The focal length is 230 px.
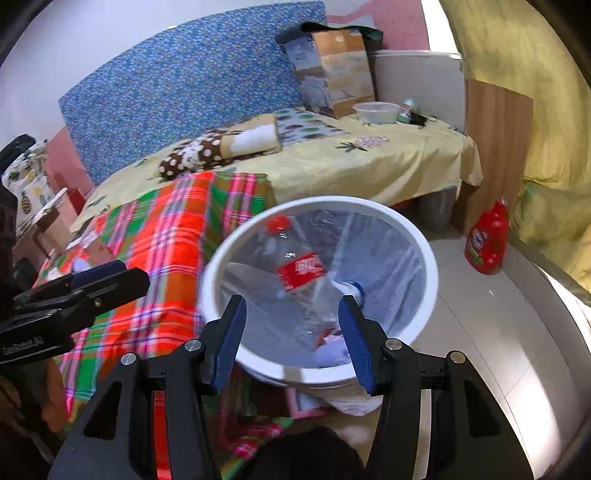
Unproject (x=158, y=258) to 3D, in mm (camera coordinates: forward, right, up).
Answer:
(274, -178, -17)

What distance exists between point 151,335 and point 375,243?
28.9cm

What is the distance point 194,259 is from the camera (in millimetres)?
283

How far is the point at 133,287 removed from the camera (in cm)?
11.1

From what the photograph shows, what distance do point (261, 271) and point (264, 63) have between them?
1.392 m

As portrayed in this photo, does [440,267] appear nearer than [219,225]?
No

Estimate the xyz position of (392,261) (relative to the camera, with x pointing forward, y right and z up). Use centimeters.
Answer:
(26.6, 13.0, -2.1)

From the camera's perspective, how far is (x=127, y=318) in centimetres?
20.7

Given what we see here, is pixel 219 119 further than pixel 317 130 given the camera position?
Yes

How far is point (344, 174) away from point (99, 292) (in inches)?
23.49

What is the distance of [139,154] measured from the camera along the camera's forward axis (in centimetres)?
120.4

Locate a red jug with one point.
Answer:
[488, 240]

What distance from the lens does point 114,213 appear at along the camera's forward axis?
0.430m

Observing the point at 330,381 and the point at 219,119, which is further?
the point at 219,119

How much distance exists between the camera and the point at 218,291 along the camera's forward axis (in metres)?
0.228

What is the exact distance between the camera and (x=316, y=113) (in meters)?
1.133

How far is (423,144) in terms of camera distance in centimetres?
59.4

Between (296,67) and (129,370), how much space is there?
145.9cm
